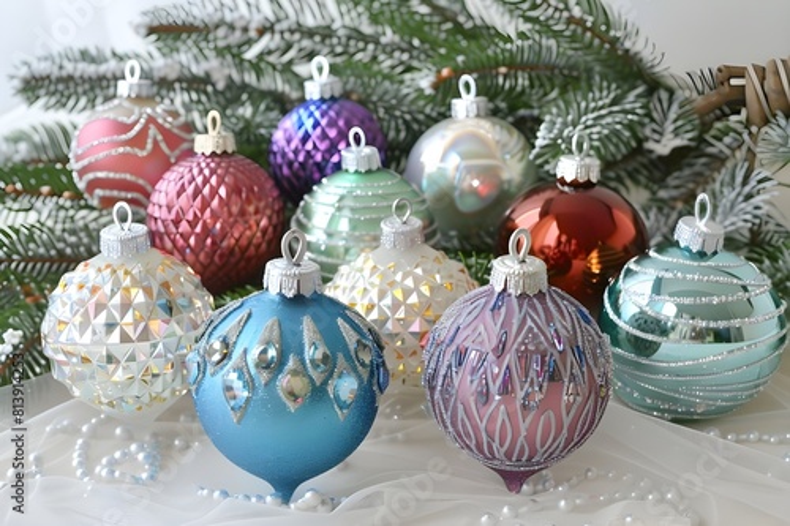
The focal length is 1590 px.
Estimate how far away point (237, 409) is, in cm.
67.9
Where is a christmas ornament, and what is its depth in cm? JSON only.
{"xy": [286, 376], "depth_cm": 67.4}
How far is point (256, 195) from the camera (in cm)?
84.4
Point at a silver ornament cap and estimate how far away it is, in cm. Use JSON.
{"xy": [519, 269], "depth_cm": 69.4}
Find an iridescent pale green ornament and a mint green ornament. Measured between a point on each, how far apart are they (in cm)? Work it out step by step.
Iridescent pale green ornament: at (125, 324), depth ~ 72.9 cm
Mint green ornament: at (354, 207), depth ~ 82.3 cm
Gap across the image ~ 11.8 cm
Depth gap = 82.3 - 72.9 = 9.4 cm
Straight-line distance = sqrt(gap across the image**2 + depth gap**2) = sqrt(11.8**2 + 9.4**2) = 15.1 cm
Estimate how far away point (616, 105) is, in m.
0.895
